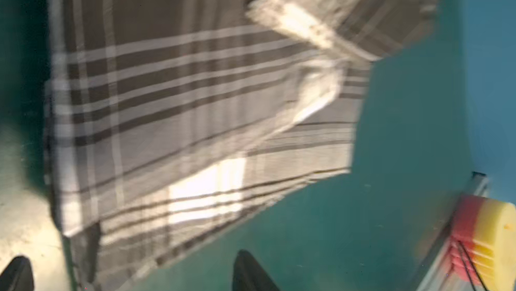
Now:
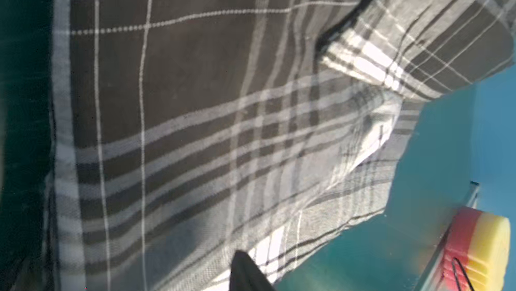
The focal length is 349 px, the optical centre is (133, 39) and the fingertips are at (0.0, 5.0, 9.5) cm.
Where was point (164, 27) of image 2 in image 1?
out of view
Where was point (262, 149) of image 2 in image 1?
[208, 80]
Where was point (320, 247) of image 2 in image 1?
[284, 191]
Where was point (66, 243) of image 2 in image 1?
[60, 124]
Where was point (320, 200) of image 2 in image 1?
[279, 148]
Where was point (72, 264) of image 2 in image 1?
[64, 139]
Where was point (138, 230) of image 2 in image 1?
[110, 120]
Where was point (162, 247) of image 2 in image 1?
[130, 139]
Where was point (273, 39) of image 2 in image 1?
out of view
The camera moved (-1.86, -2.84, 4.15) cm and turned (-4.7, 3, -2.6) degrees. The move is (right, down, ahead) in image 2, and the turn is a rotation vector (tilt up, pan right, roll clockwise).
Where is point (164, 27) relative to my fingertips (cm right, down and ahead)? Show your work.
In image 1: out of view, so can't triangulate
Estimated depth ≈ 8.1 cm
Right of the camera = (x - centre x) × depth / focal length = (164 - 133) × 8.1 / 349 = 0.7 cm
Down from the camera = (y - centre y) × depth / focal length = (27 - 39) × 8.1 / 349 = -0.3 cm
Offset = (right, down, depth) - fingertips = (0.7, -0.3, 8.1) - (0.0, 5.0, 9.5) = (0.7, -5.3, -1.4) cm
Is that point where the fingertips would close? no
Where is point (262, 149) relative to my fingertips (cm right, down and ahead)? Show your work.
In image 1: (208, 80)
Lens distortion: small
Without the rotation = (208, 80) rotated by (4.7, -3, 2.6) degrees = (187, 54)
Shift in y = 54 - 149 = -95 px
Pixels from centre = 54 - 39 = 15 px
Depth = (focal length × move down - pixels from centre × move ahead) / shift = (349 × (-2.84) - 15 × 4.15) / (-95) = (-991.16 - 62.25) / (-95) = -1053.41 / (-95) = 11.1 cm
Right of the camera ≈ 4.1 cm
Down from the camera ≈ 3.3 cm
Offset = (right, down, depth) - fingertips = (4.1, 3.3, 11.1) - (0.0, 5.0, 9.5) = (4.1, -1.7, 1.6) cm
Is that point where the fingertips would close? no
